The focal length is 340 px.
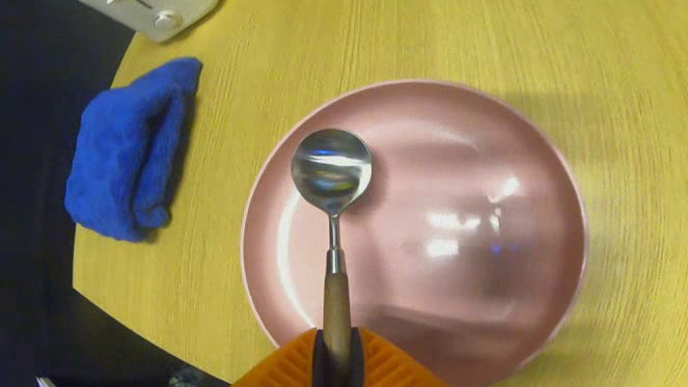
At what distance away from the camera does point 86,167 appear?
0.924 feet

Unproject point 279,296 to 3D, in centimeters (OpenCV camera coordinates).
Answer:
(-4.3, 7.8, 21.5)

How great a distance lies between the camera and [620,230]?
0.150 meters

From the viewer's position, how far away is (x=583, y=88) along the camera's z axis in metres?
0.174

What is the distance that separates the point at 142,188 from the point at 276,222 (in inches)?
5.69

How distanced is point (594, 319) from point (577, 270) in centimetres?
4.8

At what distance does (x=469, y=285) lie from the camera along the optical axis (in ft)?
0.584

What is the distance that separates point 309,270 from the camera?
0.218 meters

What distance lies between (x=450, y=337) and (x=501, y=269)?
54 mm

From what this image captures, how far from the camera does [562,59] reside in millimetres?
183

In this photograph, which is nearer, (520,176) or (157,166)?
(520,176)

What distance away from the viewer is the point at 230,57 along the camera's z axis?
30.6 cm

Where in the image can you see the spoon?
(332,172)

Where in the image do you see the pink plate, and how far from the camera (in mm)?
[498,158], 180 mm

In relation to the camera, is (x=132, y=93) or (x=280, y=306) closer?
(x=280, y=306)

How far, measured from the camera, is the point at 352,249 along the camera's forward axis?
0.695ft

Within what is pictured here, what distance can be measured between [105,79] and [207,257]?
0.489 m

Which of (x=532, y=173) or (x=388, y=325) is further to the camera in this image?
(x=388, y=325)

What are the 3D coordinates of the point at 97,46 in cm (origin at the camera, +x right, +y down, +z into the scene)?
(-47.4, -33.0, 46.7)
